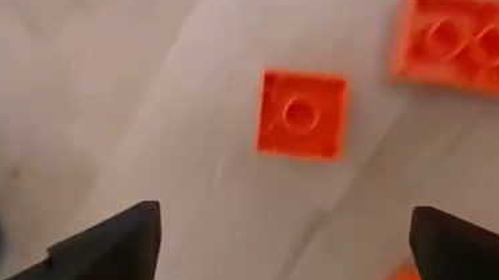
**In the camera view, does sliding the small square orange block seen at (301, 112) away from the longer orange block seen at (495, 43) mean moving it left or right?**
left

**Sweeping your gaze from the left side of the picture, which of the small square orange block seen at (301, 112) or the longer orange block seen at (495, 43) would you notice later?**
the longer orange block

**If fog creeps into the image from the top edge, which of the longer orange block seen at (495, 43) or the small square orange block seen at (301, 112) is swallowed first?**
the longer orange block

**Tearing strips off a print of this image starting at its bottom, which of the small square orange block seen at (301, 112) or the longer orange block seen at (495, 43) is torn away first?**
the small square orange block

